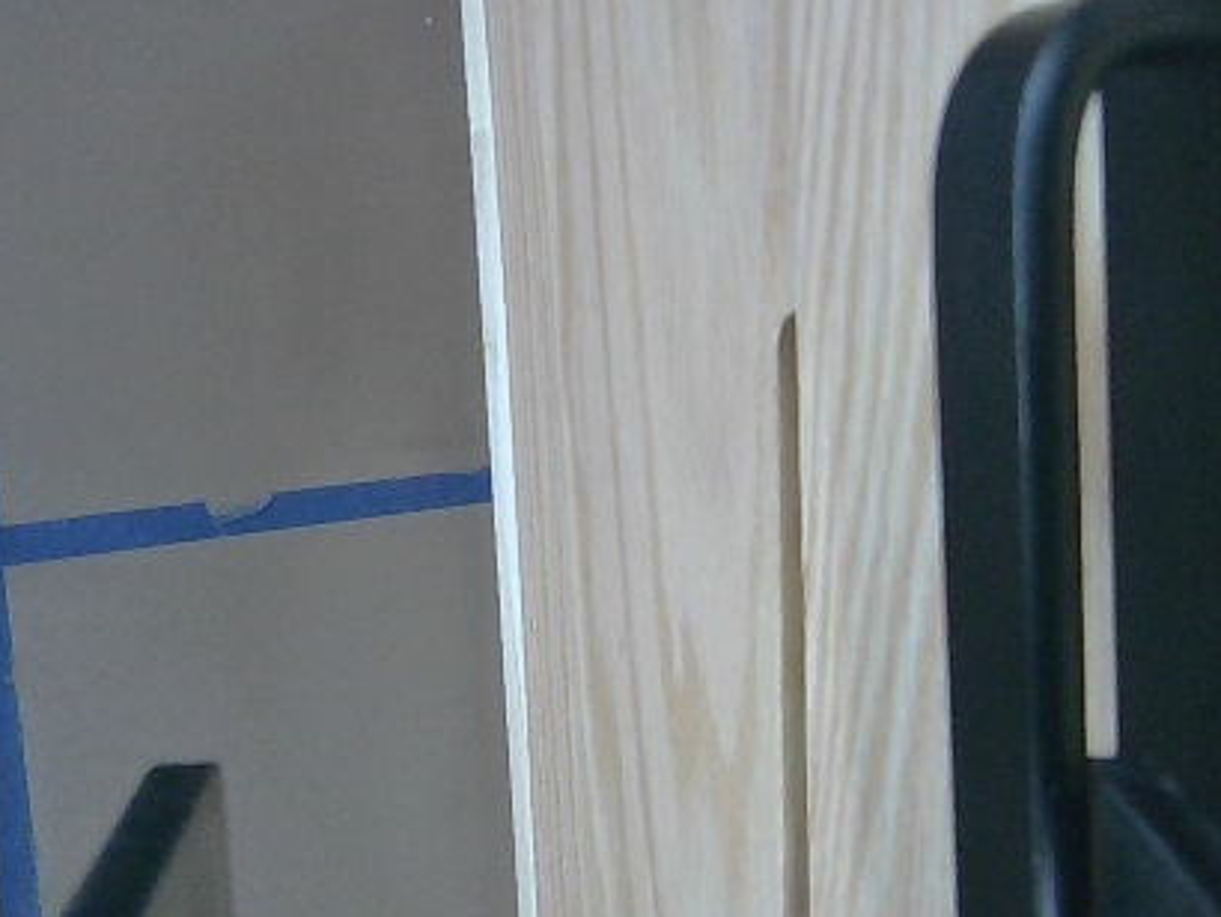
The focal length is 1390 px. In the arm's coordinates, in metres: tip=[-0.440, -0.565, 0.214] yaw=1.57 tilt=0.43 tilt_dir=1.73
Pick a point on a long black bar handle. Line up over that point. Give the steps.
Long black bar handle: at (1022, 501)
Spot straight below the gripper: (254, 514)
Error right in the picture ~ 0.026 m
Error up in the picture ~ 0.038 m
Picture right, in the arm's axes = (cos(yaw), sin(yaw)) = (cos(1.57), sin(1.57)) = (0.001, 1.000)
Picture up, in the arm's axes = (-sin(yaw), cos(yaw)) = (-1.000, 0.001)
Move = error right * picture right + error up * picture up = 0.026 * (0.001, 1.000) + 0.038 * (-1.000, 0.001) = (-0.038, 0.026) m
Target = tip + move = (-0.440, -0.565) + (-0.038, 0.026) = (-0.478, -0.539) m
Length of the move = sqrt((-0.038)**2 + 0.026**2) = 0.046 m
Already lined up (within 0.02 m)? 0.046 >= 0.02, so no
